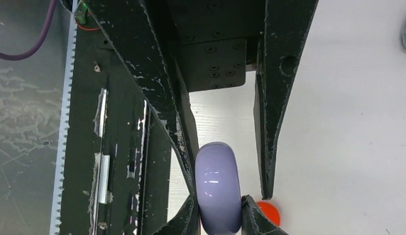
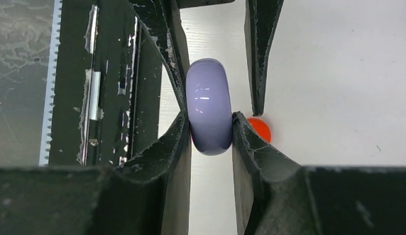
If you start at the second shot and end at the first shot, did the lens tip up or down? up
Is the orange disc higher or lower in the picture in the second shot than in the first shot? higher
